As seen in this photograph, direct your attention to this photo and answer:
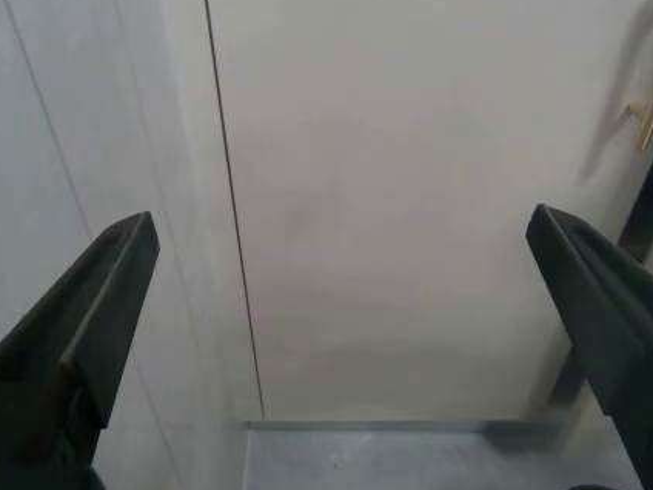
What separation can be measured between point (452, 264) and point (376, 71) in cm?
26.7

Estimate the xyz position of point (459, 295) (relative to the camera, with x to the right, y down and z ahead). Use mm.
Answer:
(177, 67, 669)

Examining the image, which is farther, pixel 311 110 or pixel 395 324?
pixel 395 324

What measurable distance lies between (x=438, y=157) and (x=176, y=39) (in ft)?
0.96

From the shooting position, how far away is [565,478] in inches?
31.96

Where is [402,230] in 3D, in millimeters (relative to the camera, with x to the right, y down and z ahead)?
(91, -17, 602)

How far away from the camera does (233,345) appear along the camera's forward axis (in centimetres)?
70.8

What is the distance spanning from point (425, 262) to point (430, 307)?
0.263 feet

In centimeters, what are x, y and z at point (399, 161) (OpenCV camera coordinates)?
(7.9, -9.1, 54.6)

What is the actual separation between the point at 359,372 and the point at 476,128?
409mm

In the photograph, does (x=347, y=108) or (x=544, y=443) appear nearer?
(x=347, y=108)

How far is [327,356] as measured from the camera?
2.417 feet

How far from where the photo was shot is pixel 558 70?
1.608 ft

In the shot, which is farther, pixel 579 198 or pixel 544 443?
pixel 544 443

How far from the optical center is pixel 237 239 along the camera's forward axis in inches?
23.64

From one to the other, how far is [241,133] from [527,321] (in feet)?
1.55

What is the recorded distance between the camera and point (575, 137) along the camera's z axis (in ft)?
1.75

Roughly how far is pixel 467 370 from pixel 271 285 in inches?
13.52

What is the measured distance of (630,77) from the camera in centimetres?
49.5

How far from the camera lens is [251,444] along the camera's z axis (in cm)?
82.7

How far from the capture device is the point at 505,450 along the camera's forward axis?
2.792 feet
